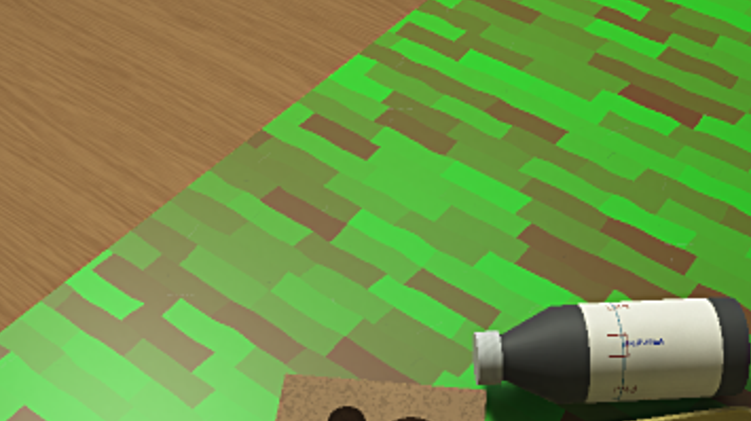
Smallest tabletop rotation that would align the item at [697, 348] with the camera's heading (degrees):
89
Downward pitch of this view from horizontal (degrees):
45
